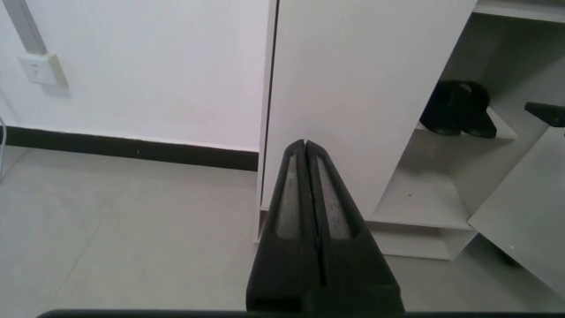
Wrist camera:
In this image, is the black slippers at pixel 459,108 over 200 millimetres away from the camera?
Yes.

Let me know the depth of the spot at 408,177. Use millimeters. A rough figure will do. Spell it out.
Five hundred ninety-one millimetres.

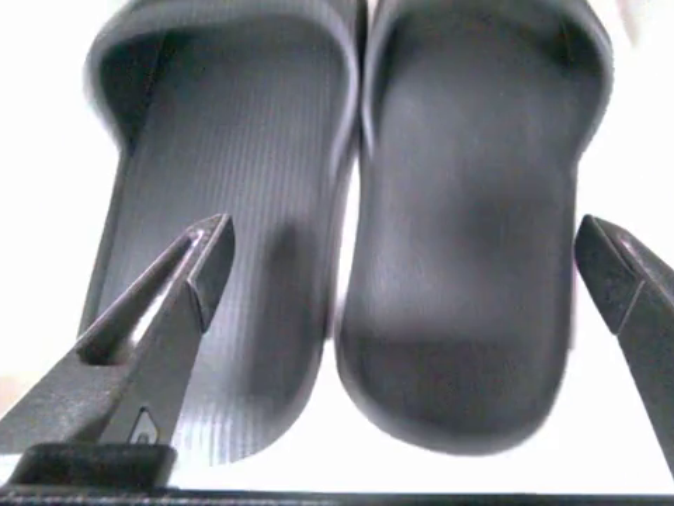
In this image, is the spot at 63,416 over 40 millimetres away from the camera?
Yes.

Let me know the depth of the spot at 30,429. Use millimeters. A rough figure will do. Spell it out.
Sixty-seven millimetres.

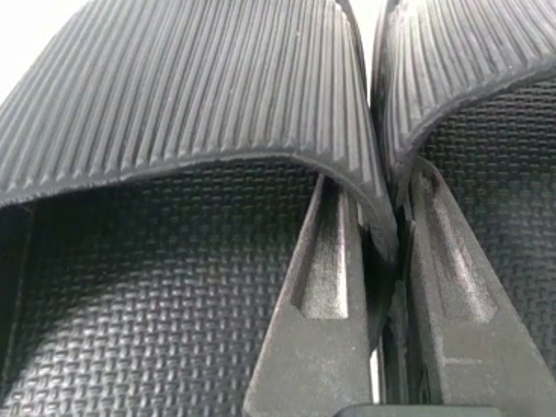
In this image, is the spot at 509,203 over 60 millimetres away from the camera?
Yes.

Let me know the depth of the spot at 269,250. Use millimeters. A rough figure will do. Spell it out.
One hundred eleven millimetres.

